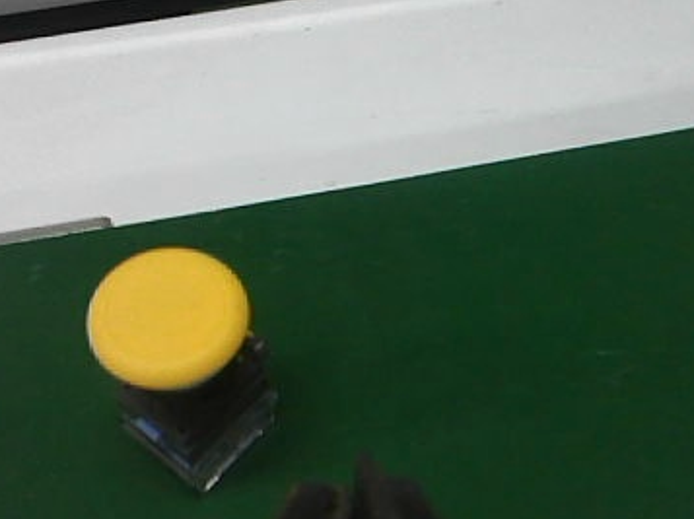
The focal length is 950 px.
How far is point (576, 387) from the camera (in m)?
0.296
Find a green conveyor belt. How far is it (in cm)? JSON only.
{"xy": [623, 366], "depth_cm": 29.9}
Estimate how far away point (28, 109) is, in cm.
44.0
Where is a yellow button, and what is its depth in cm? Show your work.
Pixel: (168, 313)
Edges: (88, 318), (247, 318)
Apparent span = 247 - 88 = 159 px
Actual span ≈ 3.6 cm
Distance = focal length * actual span / apparent span = 950 * 3.6 / 159 = 21.5 cm
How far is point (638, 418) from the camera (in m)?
0.290
